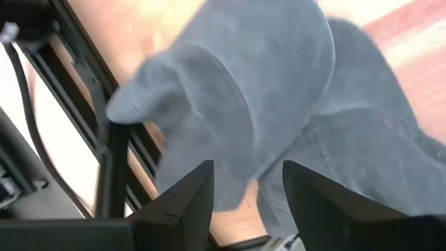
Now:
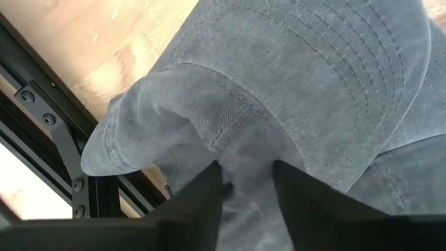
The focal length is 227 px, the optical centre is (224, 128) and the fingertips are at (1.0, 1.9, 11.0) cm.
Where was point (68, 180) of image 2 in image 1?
[95, 127]
